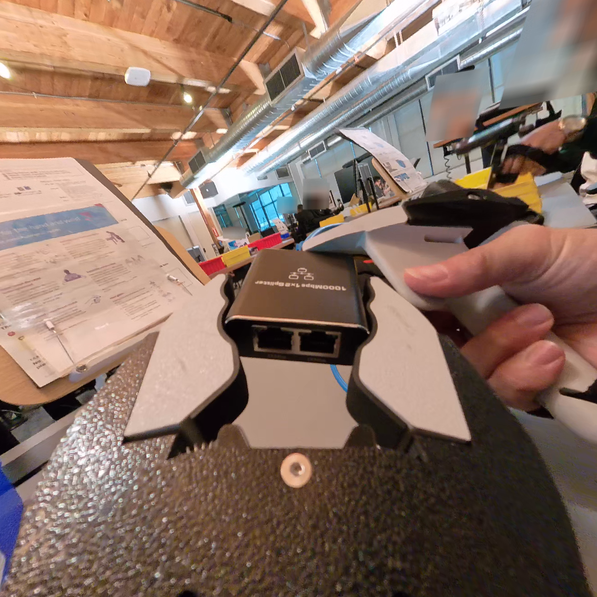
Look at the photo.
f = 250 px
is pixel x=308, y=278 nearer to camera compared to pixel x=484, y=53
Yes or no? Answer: Yes
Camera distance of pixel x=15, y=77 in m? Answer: 2.82 metres
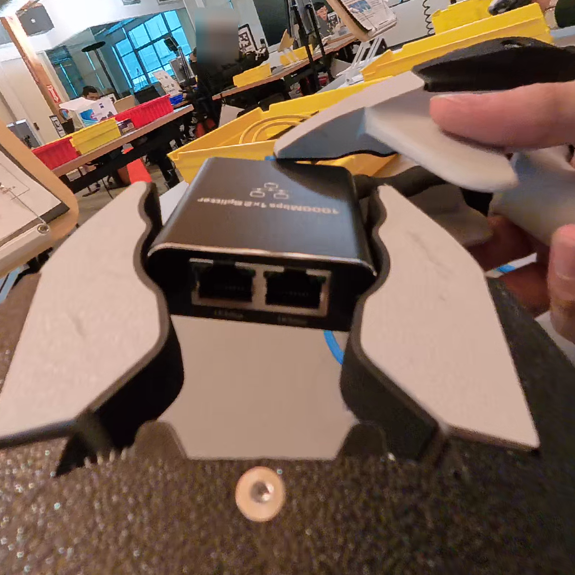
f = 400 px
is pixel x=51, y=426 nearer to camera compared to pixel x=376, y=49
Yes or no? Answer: Yes
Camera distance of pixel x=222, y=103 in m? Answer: 3.62 metres
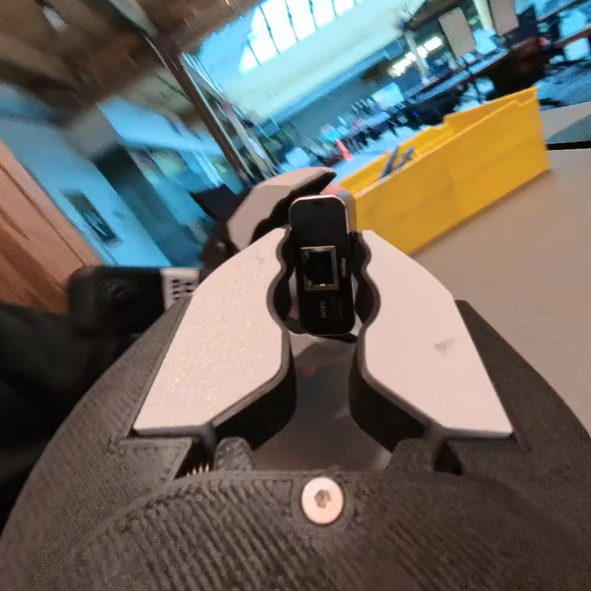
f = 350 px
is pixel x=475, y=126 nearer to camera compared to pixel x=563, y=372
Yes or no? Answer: No
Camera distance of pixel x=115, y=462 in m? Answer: 0.06 metres
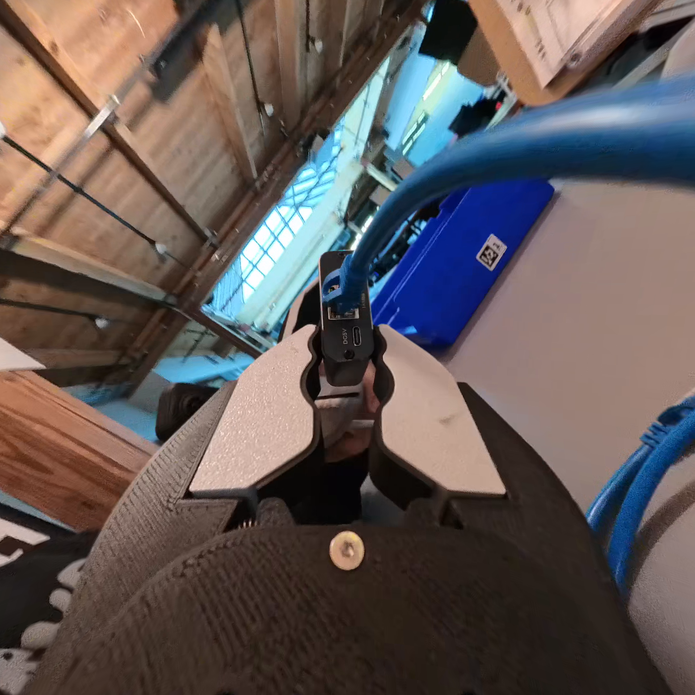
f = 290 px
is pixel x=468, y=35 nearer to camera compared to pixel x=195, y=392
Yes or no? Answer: No
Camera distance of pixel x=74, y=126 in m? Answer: 2.39 metres
